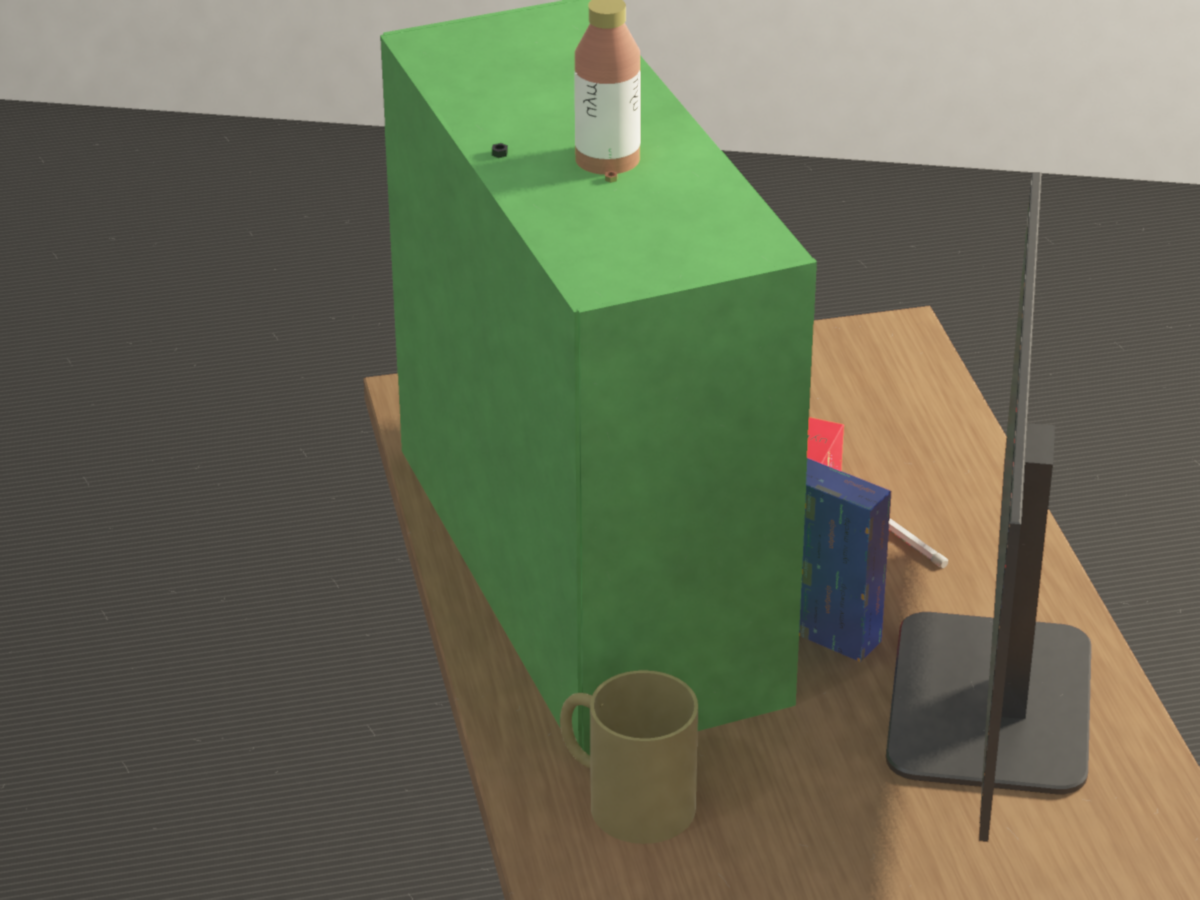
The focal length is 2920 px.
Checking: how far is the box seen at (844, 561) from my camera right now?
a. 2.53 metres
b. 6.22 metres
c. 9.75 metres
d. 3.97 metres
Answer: a
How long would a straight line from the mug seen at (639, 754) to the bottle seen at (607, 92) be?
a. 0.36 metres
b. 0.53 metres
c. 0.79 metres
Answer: b
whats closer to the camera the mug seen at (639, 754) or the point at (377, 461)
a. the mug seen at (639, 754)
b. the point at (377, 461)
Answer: a
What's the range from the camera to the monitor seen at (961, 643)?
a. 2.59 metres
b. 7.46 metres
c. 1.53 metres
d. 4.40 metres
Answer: a
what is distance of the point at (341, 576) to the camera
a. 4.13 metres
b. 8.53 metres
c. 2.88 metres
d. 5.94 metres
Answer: a
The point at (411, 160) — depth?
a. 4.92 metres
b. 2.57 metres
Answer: b
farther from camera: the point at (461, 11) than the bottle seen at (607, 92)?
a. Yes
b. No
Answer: a
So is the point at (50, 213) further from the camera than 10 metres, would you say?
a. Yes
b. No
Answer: b
